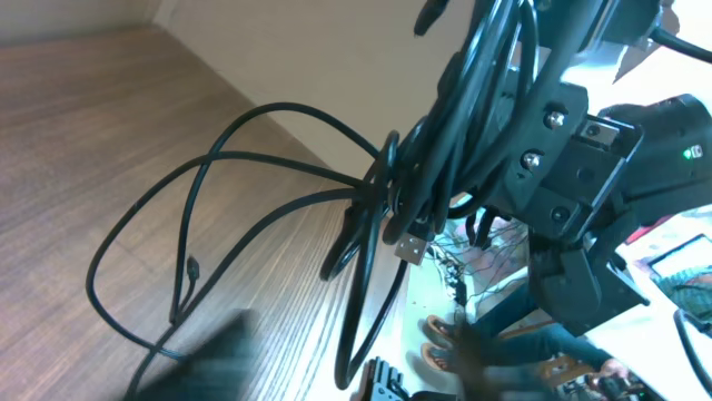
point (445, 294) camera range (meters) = 2.488
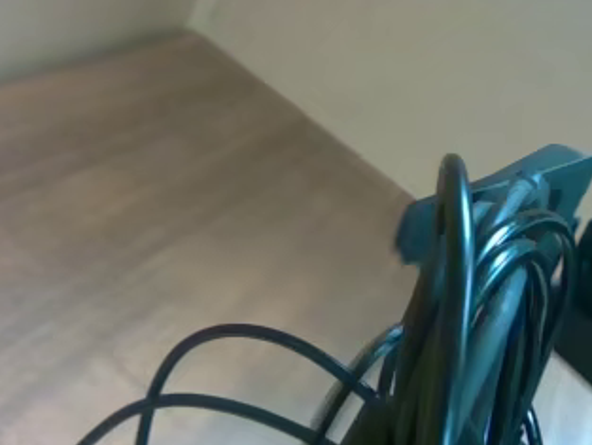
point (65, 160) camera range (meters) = 0.659
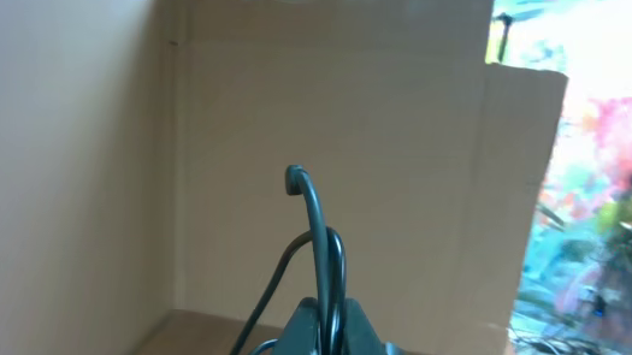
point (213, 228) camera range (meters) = 0.924
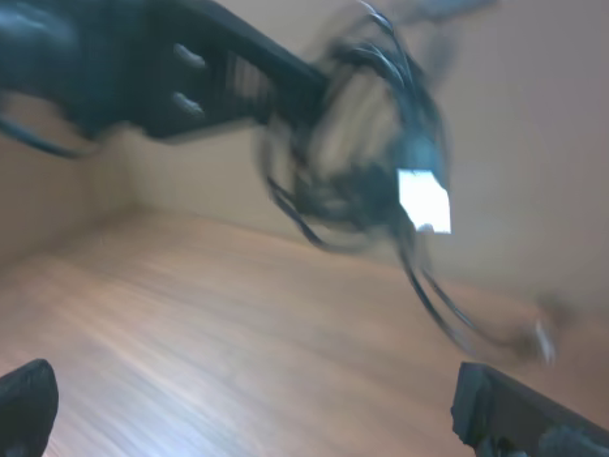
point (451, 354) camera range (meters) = 0.530
